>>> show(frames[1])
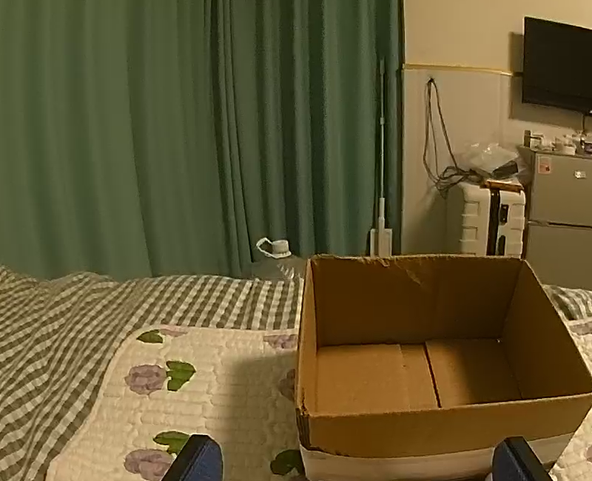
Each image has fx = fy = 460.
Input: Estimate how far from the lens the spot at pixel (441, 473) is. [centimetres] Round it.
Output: about 28 cm
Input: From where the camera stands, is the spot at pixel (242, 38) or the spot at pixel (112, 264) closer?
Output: the spot at pixel (112, 264)
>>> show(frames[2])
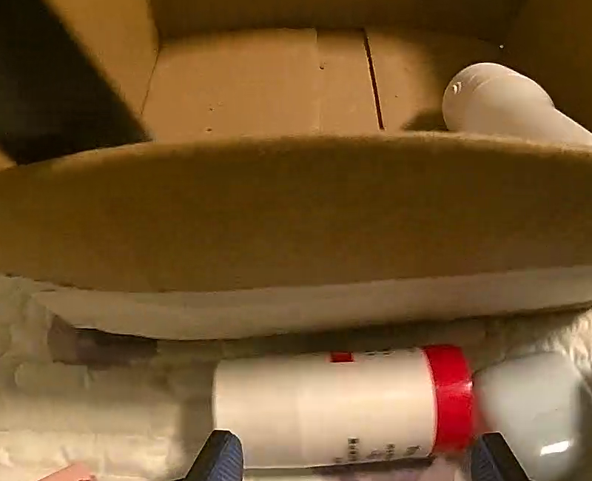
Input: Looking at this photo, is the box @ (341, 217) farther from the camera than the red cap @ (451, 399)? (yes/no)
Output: no
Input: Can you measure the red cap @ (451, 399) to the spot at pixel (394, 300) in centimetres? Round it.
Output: about 3 cm
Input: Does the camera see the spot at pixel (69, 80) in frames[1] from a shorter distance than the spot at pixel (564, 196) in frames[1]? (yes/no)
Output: yes
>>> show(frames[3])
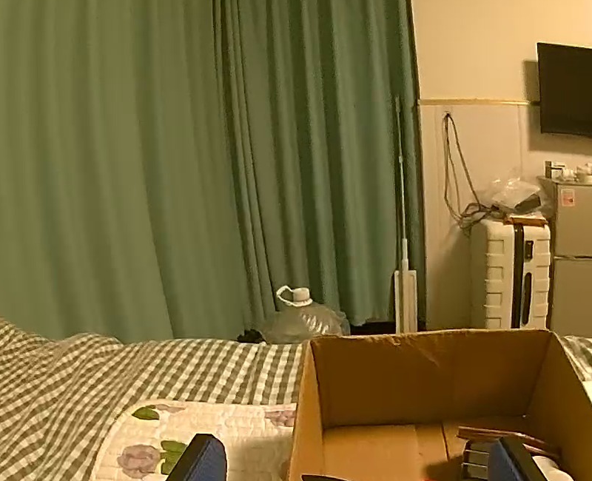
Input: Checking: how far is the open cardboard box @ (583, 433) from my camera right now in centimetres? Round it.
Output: about 26 cm
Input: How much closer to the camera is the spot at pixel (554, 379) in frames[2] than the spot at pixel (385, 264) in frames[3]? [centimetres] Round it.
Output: 210 cm
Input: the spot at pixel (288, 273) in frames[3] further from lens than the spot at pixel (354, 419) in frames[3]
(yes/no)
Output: yes
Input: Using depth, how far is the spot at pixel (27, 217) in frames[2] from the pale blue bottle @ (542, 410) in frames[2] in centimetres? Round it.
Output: about 15 cm
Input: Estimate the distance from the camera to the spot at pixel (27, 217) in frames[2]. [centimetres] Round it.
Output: about 7 cm
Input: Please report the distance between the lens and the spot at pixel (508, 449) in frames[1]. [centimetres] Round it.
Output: about 10 cm
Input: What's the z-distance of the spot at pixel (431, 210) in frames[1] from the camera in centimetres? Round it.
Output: about 215 cm
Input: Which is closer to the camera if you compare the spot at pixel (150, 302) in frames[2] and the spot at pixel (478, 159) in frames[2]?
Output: the spot at pixel (478, 159) in frames[2]
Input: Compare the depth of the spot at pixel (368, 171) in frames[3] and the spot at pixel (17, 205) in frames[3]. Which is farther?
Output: the spot at pixel (368, 171) in frames[3]
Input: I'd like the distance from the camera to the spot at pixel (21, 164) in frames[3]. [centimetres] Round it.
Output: about 104 cm
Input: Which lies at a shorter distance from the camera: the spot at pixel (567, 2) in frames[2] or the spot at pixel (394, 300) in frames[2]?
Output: the spot at pixel (394, 300) in frames[2]
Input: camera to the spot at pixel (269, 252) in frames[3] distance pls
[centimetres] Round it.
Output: about 236 cm
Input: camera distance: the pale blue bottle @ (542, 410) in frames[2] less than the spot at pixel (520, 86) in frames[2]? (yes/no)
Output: yes
